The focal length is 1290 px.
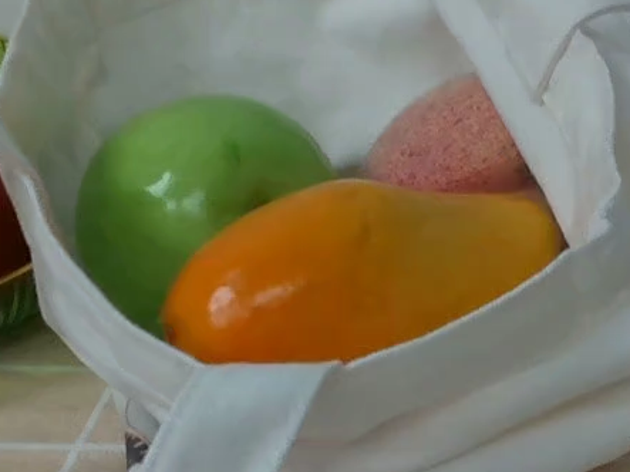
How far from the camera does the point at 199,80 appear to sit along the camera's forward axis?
43.1cm

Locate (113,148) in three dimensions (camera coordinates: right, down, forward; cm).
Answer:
(-5.7, -2.5, 38.2)

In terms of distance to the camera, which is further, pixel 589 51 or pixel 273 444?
pixel 589 51

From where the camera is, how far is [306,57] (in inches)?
17.13

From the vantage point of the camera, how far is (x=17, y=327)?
1.540 ft

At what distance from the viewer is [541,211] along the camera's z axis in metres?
0.37

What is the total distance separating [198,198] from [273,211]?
49 millimetres

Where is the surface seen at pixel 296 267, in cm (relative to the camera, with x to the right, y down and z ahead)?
(-0.4, 0.8, 31.7)

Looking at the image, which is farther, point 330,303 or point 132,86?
point 132,86

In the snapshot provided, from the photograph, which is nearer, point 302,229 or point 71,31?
point 302,229

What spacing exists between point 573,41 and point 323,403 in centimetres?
13.0

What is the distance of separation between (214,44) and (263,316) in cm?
14.2

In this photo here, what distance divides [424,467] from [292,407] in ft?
0.21

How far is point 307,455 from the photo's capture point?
0.30 meters

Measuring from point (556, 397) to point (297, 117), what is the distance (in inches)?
6.47

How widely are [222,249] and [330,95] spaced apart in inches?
4.97

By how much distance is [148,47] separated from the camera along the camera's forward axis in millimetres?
424

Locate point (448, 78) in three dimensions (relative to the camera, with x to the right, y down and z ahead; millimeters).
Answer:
(42, -50, 411)

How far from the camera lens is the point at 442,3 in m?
0.40

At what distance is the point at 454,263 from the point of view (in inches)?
13.26

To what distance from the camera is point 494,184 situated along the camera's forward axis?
381 mm
